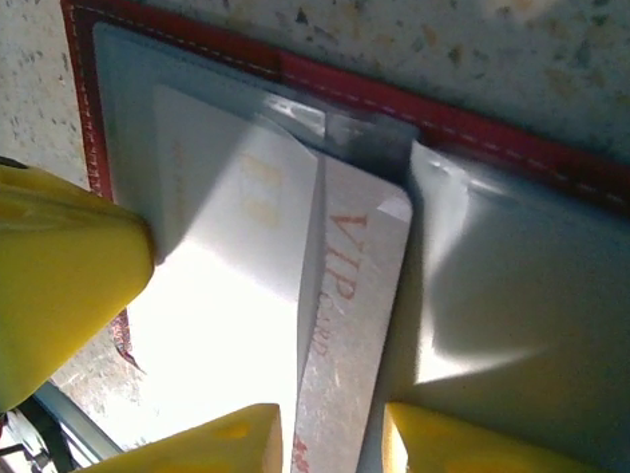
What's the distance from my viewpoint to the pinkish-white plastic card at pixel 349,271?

Somewhere near 8.2 cm.

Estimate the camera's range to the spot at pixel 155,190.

10.8 cm from the camera.

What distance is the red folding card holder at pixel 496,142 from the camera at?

About 6.3 cm.

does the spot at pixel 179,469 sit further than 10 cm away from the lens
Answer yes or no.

No

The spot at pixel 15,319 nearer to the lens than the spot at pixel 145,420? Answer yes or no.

Yes

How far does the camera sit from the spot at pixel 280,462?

The spot at pixel 280,462 sits about 9.1 cm away.

